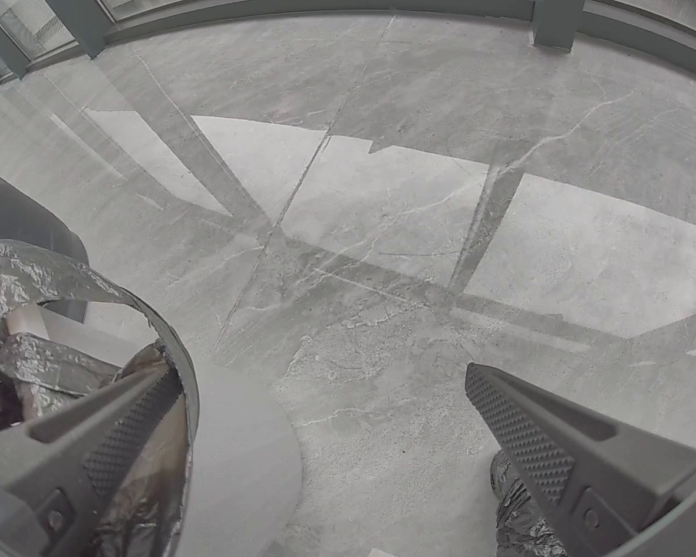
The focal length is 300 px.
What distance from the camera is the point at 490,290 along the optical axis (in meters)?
0.280

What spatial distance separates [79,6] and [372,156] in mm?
1318

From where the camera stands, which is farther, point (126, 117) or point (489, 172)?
point (126, 117)

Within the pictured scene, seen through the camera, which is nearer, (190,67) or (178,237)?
(178,237)

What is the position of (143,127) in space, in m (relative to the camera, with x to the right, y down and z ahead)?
(-0.408, -0.287, 0.476)

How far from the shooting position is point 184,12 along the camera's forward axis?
580 millimetres

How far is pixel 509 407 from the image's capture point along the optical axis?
77 mm

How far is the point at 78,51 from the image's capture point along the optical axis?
0.818 meters

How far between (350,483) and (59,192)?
74.4cm

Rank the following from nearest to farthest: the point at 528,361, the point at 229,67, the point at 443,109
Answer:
the point at 528,361 → the point at 443,109 → the point at 229,67

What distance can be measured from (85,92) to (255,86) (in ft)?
2.408

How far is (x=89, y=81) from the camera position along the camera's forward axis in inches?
25.91

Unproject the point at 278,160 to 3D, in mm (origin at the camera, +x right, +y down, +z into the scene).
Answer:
(-92, -156, 377)

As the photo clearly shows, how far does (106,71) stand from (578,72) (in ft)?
4.027

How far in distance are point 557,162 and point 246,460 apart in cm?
45.1

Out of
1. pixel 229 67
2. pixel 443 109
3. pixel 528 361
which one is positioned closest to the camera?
pixel 528 361

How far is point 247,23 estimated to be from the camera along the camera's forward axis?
54.8cm

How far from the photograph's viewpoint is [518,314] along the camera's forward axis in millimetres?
268

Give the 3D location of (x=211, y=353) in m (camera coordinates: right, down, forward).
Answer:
(-0.143, 0.085, 0.309)

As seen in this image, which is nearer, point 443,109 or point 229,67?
point 443,109

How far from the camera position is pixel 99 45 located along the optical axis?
2.382ft

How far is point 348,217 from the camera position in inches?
13.02

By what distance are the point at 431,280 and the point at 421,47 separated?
15.49 inches
